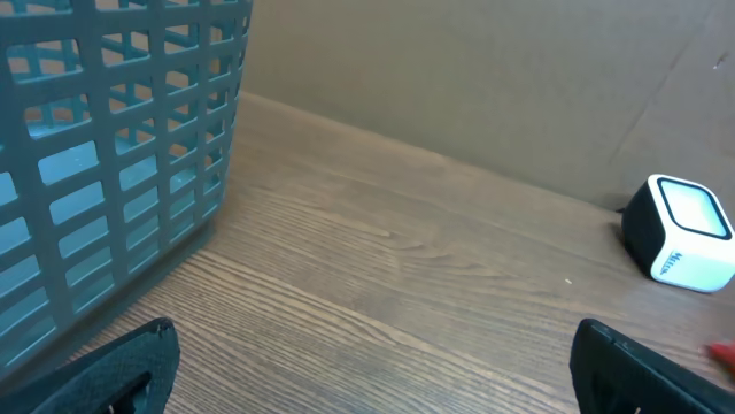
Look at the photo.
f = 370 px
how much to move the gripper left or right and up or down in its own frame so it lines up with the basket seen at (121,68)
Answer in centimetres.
Shift 11.5 cm left and 5.5 cm up.
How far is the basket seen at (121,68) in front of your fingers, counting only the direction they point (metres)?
I'd say 0.112 m.
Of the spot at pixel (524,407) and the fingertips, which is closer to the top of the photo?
The fingertips are closer to the top edge than the spot at pixel (524,407).
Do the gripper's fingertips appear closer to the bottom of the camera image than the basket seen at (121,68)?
Yes.
